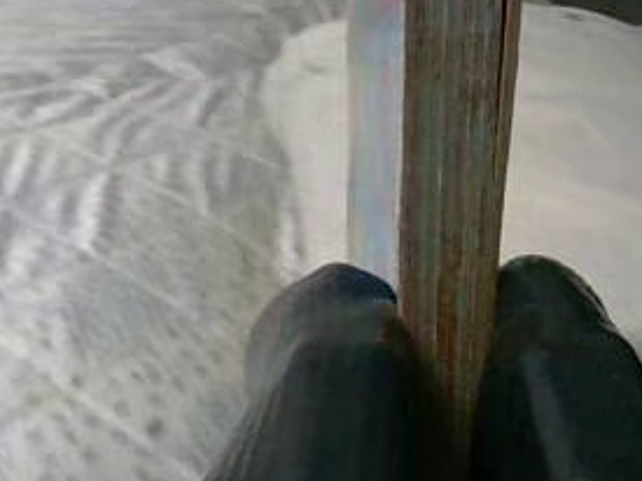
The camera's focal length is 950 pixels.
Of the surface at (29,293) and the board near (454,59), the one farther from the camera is the surface at (29,293).
